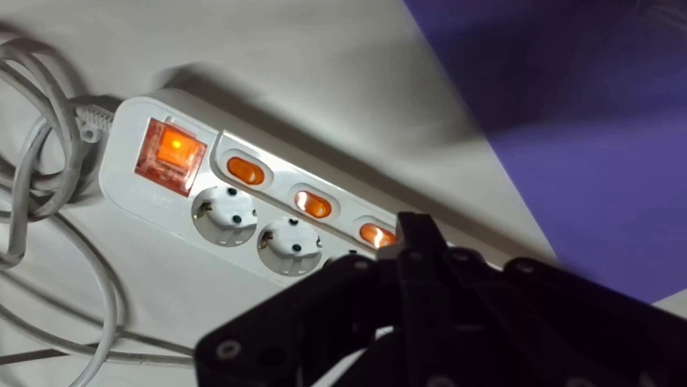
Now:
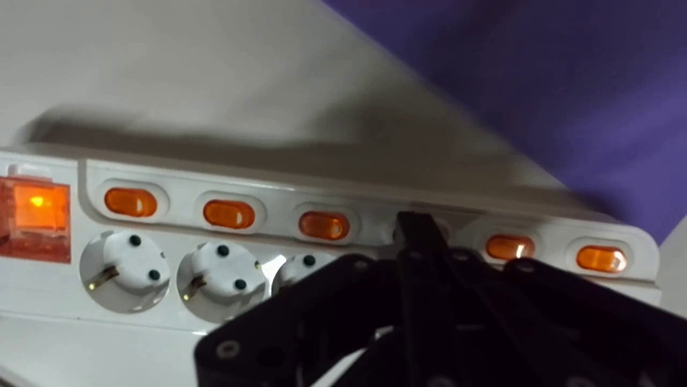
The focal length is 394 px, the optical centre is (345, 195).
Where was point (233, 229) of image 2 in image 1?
[312, 215]
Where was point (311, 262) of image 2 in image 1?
[353, 251]
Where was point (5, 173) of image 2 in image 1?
[163, 120]
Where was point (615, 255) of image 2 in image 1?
hidden
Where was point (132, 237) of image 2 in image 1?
[230, 188]
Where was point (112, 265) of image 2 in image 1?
[209, 202]
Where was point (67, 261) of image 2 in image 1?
[185, 194]
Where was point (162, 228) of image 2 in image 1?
[261, 196]
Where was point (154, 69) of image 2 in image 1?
[286, 62]
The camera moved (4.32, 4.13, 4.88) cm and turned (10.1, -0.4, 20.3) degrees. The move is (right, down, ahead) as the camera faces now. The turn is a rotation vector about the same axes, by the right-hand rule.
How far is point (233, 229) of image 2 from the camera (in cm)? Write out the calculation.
In image 1: (312, 215)
Lens distortion: small
Without the rotation = (312, 215) rotated by (-10.1, 0.4, -20.3) degrees = (336, 295)
Disparity in x = 336 − 233 = 103 px
Pixels from centre = 336 − 345 = -9 px
Depth = (focal length × move right − pixels from centre × move ahead) ÷ disparity = (394 × 4.32 − (-9) × 4.88) ÷ 103 = (1702.08 − (-43.92)) ÷ 103 = 1746 ÷ 103 = 17.0 cm
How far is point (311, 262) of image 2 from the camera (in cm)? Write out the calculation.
In image 1: (353, 251)
Lens distortion: small
Without the rotation = (353, 251) rotated by (-10.1, 0.4, -20.3) degrees = (388, 316)
Disparity in x = 388 − 311 = 77 px
Pixels from centre = 388 − 345 = 43 px
Depth = (focal length × move right − pixels from centre × move ahead) ÷ disparity = (394 × 4.32 − 43 × 4.88) ÷ 77 = (1702.08 − 209.84) ÷ 77 = 1492.24 ÷ 77 = 19.4 cm
